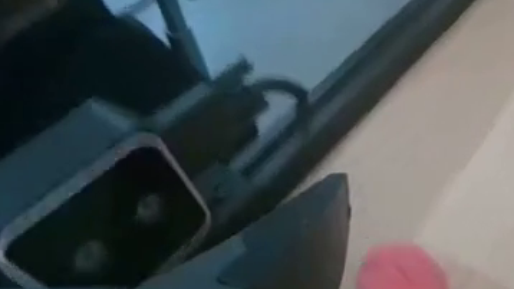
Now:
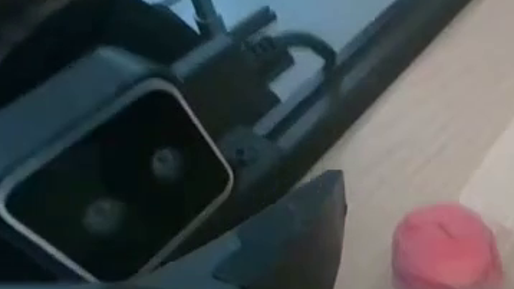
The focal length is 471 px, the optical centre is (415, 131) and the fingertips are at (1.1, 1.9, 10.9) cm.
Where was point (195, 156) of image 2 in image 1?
[176, 200]
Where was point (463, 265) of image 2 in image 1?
out of view
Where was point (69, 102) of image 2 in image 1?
[64, 156]
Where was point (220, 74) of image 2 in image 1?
[200, 119]
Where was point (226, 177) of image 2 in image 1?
[203, 218]
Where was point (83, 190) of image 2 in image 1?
[75, 236]
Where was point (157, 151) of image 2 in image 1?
[141, 198]
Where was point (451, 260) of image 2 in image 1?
out of view
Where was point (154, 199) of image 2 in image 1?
[136, 240]
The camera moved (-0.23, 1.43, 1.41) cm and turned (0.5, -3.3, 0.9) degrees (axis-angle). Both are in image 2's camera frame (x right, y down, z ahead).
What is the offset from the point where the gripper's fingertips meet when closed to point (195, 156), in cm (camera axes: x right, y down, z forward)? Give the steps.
Same point in image 1: (176, 200)
Lens distortion: small
With the camera's turn undone = (176, 200) rotated by (-0.5, 3.3, -0.9) degrees = (210, 206)
Parallax in y = 206 − 156 = 50 px
Pixels from centre = 206 − 131 = 75 px
Depth = (focal length × move down − pixels from centre × move ahead) / parallax = (471 × 1.43 − 75 × 1.41) / 50 = (673.53 − 105.75) / 50 = 567.78 / 50 = 11.4 cm
Right of the camera = (x − centre x) × depth / focal length = (195 − 415) × 11.4 / 471 = -5.3 cm
Down from the camera = (y − centre y) × depth / focal length = (156 − 131) × 11.4 / 471 = 0.6 cm
Offset = (right, down, depth) − fingertips = (-5.3, 0.6, 11.4) − (1.1, 1.9, 10.9) = (-6.4, -1.3, 0.5) cm
Between the fingers? no
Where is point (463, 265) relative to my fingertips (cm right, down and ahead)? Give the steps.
Same point in image 1: out of view, so can't triangulate
Estimated depth ≈ 10.2 cm
Right of the camera = (x − centre x) × depth / focal length = (463 − 415) × 10.2 / 471 = 1.0 cm
Down from the camera = (y − centre y) × depth / focal length = (265 − 131) × 10.2 / 471 = 2.9 cm
Offset = (right, down, depth) − fingertips = (1.0, 2.9, 10.2) − (1.1, 1.9, 10.9) = (-0.1, 1.0, -0.7) cm
Between the fingers? yes
